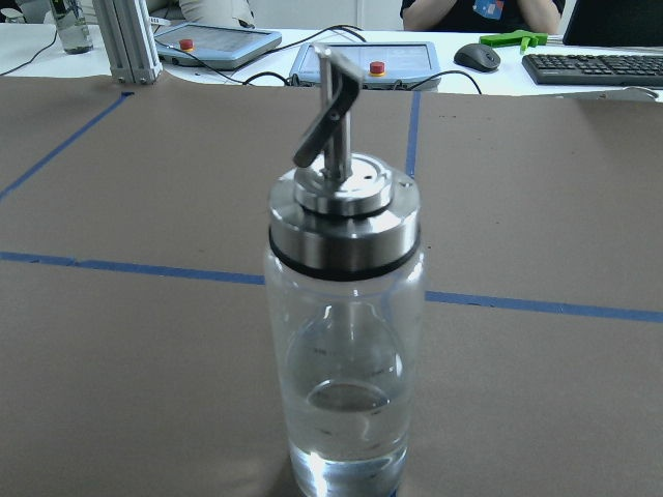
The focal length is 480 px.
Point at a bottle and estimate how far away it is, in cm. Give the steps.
Position in the image: (346, 341)
Opposite edges: (265, 268), (424, 276)
Size in the image = √((424 − 265)² + (276 − 268)²) = 159 px
Actual size ≈ 5.5 cm
Depth = focal length × actual size / size in the image = 480 × 5.5 / 159 = 16.6 cm
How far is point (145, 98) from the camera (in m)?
0.662
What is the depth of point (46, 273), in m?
0.381
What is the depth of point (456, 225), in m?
0.425
